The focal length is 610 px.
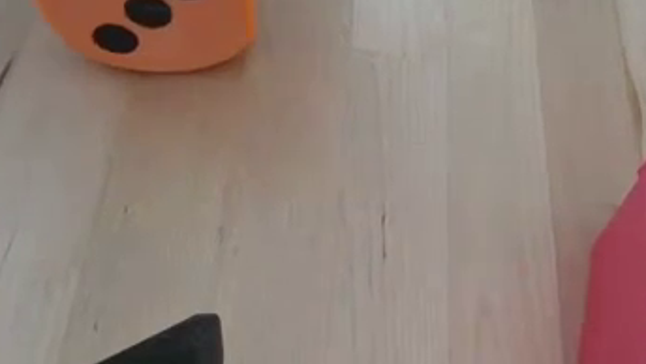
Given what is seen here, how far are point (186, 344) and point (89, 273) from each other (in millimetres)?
156

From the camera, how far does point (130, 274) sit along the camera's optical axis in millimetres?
235

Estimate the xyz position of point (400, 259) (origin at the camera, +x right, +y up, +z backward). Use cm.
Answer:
(3.2, -3.2, -24.3)

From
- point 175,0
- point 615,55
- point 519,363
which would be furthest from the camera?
point 615,55

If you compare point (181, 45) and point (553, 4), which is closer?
point (181, 45)

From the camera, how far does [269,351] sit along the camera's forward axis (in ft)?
0.730

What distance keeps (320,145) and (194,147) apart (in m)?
0.052

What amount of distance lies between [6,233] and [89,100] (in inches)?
2.57

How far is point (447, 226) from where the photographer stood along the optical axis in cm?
25.2

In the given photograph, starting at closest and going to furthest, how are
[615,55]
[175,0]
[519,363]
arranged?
[519,363] < [175,0] < [615,55]

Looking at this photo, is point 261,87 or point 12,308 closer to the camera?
point 12,308

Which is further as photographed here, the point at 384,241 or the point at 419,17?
the point at 419,17

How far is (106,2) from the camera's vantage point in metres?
0.256

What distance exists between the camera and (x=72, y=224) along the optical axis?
0.800ft

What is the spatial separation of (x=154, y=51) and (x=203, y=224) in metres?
0.080

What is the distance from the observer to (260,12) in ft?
0.993

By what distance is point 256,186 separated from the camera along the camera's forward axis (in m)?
0.256

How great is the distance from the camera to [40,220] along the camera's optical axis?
24.4cm

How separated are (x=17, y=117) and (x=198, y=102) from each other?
7.1 centimetres

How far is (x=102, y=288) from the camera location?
0.232 m

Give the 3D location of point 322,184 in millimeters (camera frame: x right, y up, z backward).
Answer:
(0, -2, -259)

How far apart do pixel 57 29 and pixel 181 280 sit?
115 mm

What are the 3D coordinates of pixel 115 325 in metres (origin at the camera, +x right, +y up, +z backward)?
(-0.074, -0.052, -0.225)
